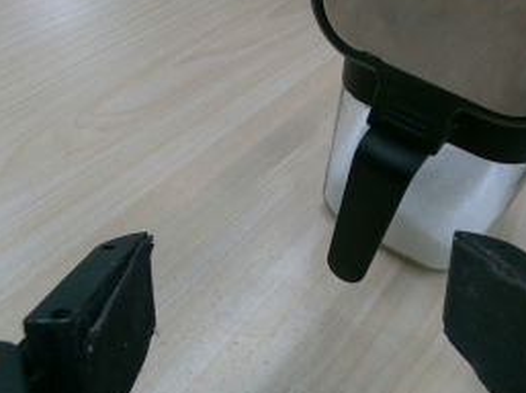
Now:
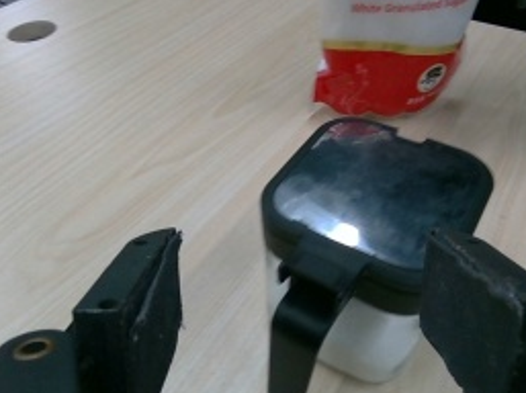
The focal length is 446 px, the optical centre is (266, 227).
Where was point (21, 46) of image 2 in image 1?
out of view
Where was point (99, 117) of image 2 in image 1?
[147, 8]
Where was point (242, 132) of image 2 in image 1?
[298, 33]
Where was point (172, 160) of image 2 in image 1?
[224, 52]
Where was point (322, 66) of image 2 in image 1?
out of view
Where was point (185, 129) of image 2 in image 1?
[238, 26]
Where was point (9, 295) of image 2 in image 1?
[46, 156]
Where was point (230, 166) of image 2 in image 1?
[285, 62]
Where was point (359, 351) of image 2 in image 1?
[432, 222]
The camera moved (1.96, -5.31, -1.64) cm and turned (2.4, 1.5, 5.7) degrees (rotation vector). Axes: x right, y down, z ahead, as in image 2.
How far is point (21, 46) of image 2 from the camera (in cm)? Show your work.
In image 1: out of view, so can't triangulate
Depth: about 43.5 cm
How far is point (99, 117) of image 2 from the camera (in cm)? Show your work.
In image 1: (147, 8)
Lens distortion: small
With the camera's turn undone = (147, 8) rotated by (-2.4, -1.5, -5.7) degrees = (117, 42)
Parallax in y = 42 - 117 = -75 px
Pixels from centre = 42 - 227 = -185 px
Depth = (focal length * move down - pixels from centre * move ahead) / parallax = (446 * (-5.31) - (-185) * (-1.64)) / (-75) = (-2368.26 - 303.4) / (-75) = -2671.66 / (-75) = 35.6 cm
